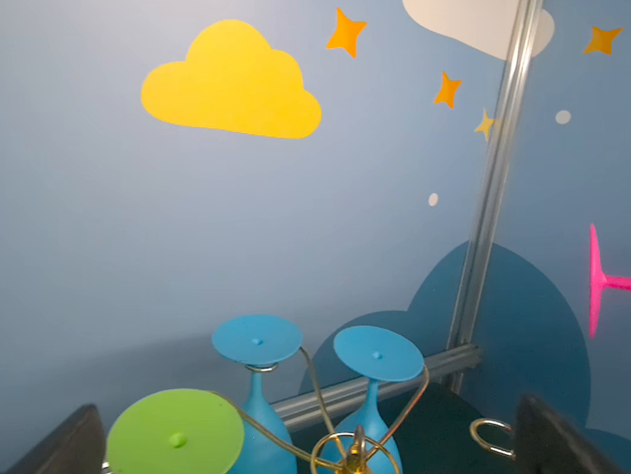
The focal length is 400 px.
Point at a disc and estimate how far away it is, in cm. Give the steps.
Position in the image: (375, 352)
Endpoints: (334, 339), (422, 368)
Span in pixels = sqrt((422 - 334)^2 + (368 - 339)^2) = 93 px
True span ≈ 7.5 cm
Depth = focal length * true span / span in pixels = 400 * 7.5 / 93 = 32.3 cm
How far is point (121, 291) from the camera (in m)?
0.497
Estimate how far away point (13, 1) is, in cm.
38.1
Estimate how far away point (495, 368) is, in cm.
85.9
